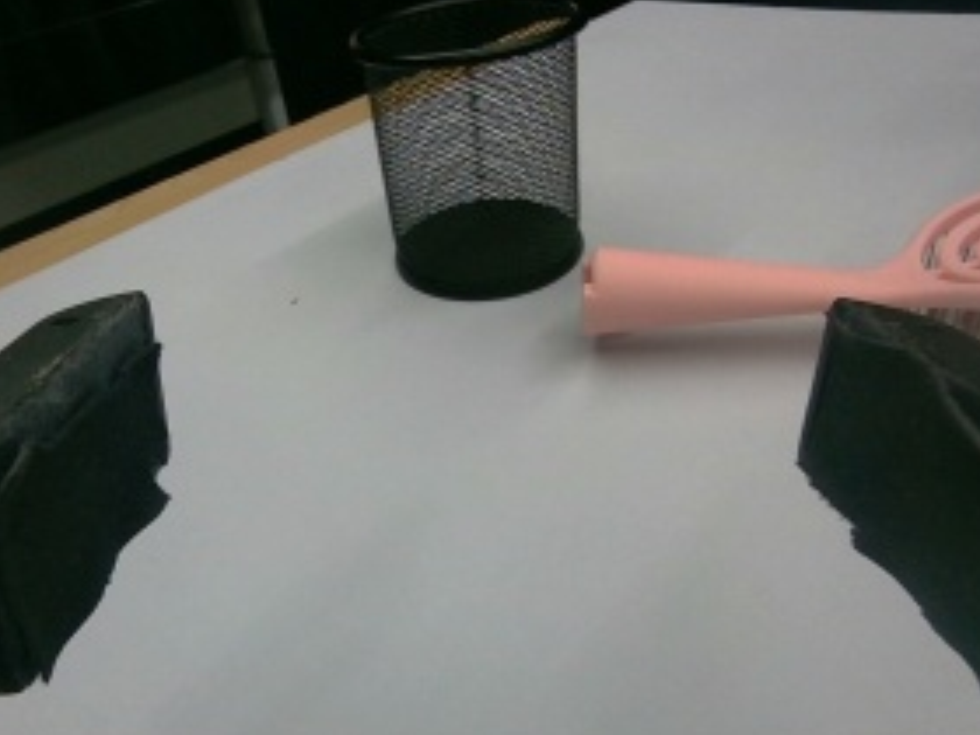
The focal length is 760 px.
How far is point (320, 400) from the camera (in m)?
0.269
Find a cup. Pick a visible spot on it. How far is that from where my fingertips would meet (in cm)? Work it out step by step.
Where the fingertips would meet: pixel (499, 407), depth ~ 11.2 cm
Cup: pixel (463, 57), depth ~ 24.9 cm
Ahead = object depth - fingertip depth = 24.9 - 11.2 = 13.7 cm
Right of the fingertips ~ 0.1 cm
Down from the fingertips ~ -10.7 cm
Distance = sqrt(ahead**2 + right**2 + down**2) = sqrt(13.7**2 + 0.1**2 + (-10.7)**2) = 17.4 cm
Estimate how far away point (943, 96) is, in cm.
42.3
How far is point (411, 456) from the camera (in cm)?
23.9
